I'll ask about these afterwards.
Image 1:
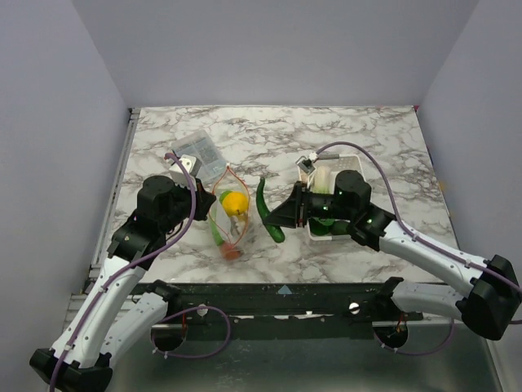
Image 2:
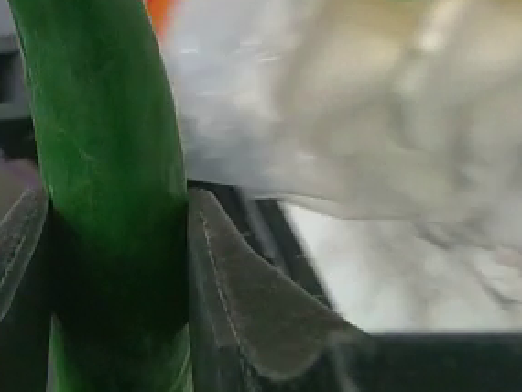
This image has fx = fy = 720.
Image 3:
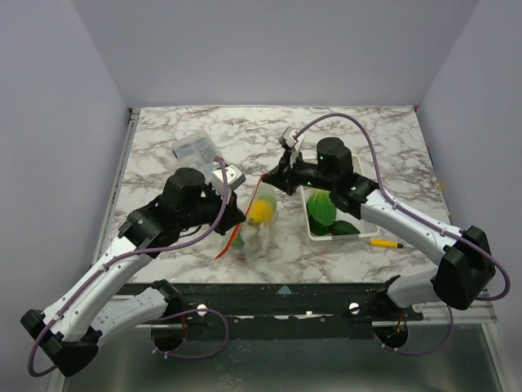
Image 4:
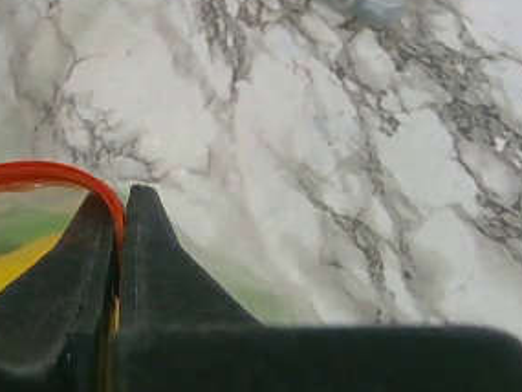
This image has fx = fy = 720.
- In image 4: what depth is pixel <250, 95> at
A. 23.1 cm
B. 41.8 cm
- B
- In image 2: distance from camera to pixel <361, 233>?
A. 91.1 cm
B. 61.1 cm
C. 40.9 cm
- C
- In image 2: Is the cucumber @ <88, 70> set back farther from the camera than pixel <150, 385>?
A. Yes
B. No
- B
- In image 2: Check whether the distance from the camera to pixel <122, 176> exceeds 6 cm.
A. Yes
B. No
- A
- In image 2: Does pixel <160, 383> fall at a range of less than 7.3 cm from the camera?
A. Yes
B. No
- B
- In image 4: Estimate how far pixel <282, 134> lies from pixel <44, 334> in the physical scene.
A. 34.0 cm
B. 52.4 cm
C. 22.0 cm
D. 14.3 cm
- A
